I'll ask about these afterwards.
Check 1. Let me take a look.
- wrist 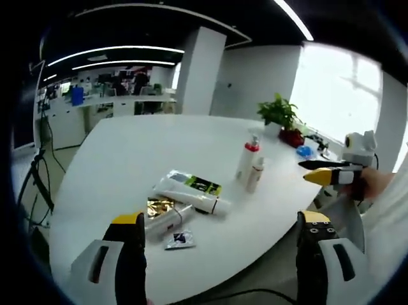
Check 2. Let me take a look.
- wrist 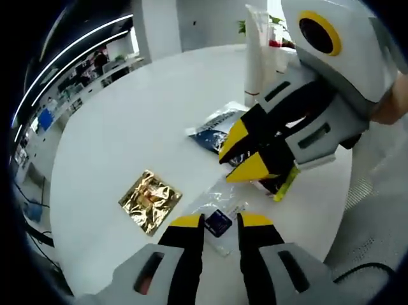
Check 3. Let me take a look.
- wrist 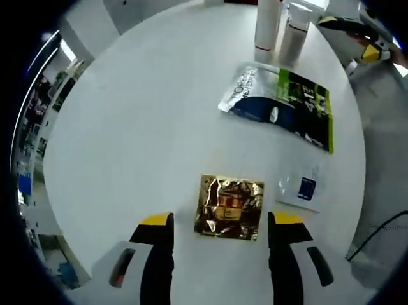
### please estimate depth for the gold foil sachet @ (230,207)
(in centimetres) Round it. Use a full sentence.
The depth at the gold foil sachet @ (230,207) is 12 cm.

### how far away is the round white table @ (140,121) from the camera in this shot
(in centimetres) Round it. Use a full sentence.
The photo places the round white table @ (140,121) at a depth of 16 cm.

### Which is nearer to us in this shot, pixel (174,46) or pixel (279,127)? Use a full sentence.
Comparing pixel (174,46) with pixel (279,127), the nearer to the camera is pixel (279,127).

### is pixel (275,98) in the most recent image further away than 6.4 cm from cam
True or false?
True.

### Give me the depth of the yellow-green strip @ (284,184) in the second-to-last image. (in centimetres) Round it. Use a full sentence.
The distance from the camera to the yellow-green strip @ (284,184) in the second-to-last image is 14 cm.

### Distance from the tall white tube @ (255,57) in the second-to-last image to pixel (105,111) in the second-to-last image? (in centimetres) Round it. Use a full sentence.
In the real scene, pixel (105,111) in the second-to-last image and the tall white tube @ (255,57) in the second-to-last image are separated by 45 cm, point to point.

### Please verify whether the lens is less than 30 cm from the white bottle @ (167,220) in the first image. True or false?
True.

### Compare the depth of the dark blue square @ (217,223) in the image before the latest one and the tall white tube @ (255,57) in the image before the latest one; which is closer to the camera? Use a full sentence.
When the dark blue square @ (217,223) in the image before the latest one and the tall white tube @ (255,57) in the image before the latest one are compared by distance to the camera, the closer is the dark blue square.

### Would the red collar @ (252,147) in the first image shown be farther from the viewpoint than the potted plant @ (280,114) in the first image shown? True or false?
False.

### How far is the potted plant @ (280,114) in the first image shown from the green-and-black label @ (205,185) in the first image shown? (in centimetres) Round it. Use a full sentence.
A string stretched from the potted plant @ (280,114) in the first image shown to the green-and-black label @ (205,185) in the first image shown would measure 87 cm.

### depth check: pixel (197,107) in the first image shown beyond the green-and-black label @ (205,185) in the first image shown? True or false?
True.

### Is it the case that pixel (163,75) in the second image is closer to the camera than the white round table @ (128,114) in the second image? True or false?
False.

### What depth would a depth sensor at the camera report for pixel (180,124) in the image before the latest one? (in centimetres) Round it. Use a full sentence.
In camera coordinates, pixel (180,124) in the image before the latest one has a depth of 21 cm.

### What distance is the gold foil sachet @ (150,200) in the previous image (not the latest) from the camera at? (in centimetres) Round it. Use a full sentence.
The distance between the camera and the gold foil sachet @ (150,200) in the previous image (not the latest) comes out to 14 cm.

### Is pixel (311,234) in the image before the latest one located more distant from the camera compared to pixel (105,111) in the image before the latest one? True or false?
False.

